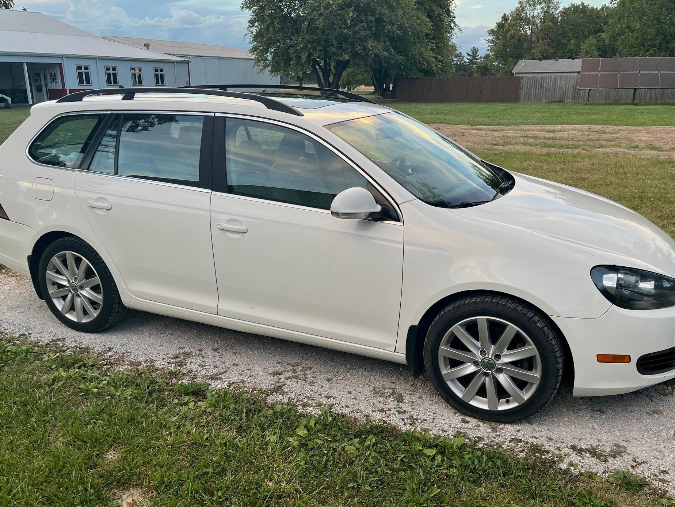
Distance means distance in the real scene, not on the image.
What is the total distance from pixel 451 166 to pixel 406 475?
2.13 m

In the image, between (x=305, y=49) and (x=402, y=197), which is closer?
(x=402, y=197)

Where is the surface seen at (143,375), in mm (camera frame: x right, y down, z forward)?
(-1272, 800, 3749)

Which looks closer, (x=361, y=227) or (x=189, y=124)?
(x=361, y=227)

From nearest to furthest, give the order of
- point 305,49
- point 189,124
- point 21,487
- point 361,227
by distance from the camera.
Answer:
point 21,487 → point 361,227 → point 189,124 → point 305,49

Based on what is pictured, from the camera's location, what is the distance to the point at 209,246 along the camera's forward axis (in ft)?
12.3

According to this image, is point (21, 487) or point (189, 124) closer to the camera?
point (21, 487)

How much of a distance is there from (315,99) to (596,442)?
2.96m

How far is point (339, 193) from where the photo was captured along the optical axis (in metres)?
3.28

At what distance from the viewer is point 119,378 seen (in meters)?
3.68

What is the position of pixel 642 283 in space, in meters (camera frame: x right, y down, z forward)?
(1.59, 0.16, 2.95)

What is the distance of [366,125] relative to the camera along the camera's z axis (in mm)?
3876

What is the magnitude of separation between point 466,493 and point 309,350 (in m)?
1.80

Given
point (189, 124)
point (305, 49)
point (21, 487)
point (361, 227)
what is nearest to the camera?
point (21, 487)

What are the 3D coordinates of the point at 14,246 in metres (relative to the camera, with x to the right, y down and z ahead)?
(-2.56, -0.06, 4.53)

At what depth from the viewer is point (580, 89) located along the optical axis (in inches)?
1575

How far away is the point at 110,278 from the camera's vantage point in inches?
166

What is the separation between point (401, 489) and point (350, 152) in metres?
1.88

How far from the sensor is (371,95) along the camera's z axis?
58169mm

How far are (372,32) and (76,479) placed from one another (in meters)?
44.4

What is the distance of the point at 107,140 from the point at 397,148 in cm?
212

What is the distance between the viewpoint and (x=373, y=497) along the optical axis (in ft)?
8.58

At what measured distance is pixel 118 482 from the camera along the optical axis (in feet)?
9.00
